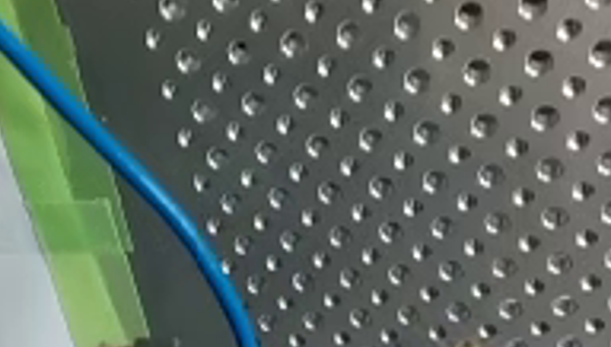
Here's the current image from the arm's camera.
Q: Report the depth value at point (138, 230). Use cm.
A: about 39 centimetres
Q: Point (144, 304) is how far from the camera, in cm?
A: about 41 centimetres
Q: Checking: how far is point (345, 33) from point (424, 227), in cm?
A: about 8 centimetres
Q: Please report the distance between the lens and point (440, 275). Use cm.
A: about 38 centimetres
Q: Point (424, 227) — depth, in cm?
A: about 37 centimetres
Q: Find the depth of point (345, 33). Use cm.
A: about 34 centimetres
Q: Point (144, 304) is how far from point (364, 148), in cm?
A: about 13 centimetres
